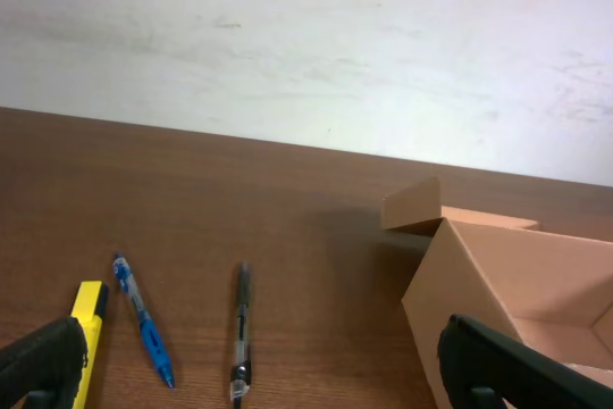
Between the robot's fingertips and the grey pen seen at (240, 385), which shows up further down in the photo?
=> the grey pen seen at (240, 385)
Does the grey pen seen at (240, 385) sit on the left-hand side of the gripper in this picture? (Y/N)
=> Y
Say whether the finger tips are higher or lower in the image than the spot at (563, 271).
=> lower
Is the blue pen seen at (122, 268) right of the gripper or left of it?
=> left
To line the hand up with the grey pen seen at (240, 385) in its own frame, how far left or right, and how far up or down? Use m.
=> 0.02 left, 0.15 down
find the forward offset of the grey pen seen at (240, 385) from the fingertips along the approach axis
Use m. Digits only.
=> 0.10
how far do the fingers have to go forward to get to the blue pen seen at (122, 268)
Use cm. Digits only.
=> 19
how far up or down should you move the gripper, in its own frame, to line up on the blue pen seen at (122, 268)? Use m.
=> 0.12 down
